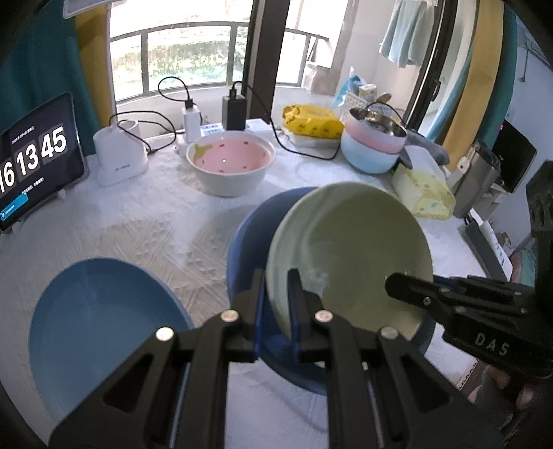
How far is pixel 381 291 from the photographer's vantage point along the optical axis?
143mm

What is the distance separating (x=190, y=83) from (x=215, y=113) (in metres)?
0.396

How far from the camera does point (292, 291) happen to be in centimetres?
9.6

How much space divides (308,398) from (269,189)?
0.885 feet

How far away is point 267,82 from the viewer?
0.451m

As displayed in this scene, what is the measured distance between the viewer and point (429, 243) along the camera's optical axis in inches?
10.90

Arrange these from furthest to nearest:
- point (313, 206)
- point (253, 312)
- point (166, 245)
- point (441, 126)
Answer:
point (441, 126) → point (166, 245) → point (313, 206) → point (253, 312)

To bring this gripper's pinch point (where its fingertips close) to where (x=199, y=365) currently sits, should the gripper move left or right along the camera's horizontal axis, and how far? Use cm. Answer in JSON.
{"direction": "left", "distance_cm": 2.3}

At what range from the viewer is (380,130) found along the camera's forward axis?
0.347 metres

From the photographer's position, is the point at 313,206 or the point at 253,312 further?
the point at 313,206

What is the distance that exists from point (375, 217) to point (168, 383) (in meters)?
0.157

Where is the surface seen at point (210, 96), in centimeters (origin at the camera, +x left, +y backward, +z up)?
(54.6, -150.7, 107.6)

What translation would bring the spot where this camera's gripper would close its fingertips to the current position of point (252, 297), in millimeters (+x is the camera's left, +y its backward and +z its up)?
(10, 37, 0)

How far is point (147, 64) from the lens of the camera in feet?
3.617

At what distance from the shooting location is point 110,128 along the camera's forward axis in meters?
0.262

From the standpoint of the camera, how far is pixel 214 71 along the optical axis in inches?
57.23

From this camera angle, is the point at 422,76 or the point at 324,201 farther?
the point at 422,76

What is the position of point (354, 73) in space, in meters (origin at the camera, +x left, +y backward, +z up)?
(-0.196, -0.401, 0.370)

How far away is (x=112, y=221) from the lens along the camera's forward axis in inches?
8.92

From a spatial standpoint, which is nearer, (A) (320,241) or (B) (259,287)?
(B) (259,287)

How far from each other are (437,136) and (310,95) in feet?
4.706

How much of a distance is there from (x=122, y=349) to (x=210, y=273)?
0.409 feet

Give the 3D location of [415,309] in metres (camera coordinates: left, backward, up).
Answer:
(-0.100, -0.116, -0.061)

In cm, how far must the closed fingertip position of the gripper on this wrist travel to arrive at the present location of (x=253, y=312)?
4.9

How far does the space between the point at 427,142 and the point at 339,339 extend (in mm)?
540

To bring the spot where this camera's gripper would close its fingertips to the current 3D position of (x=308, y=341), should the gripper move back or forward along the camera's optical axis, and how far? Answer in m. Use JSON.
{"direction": "back", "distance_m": 0.061}

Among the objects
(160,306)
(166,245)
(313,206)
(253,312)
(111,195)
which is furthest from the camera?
(111,195)
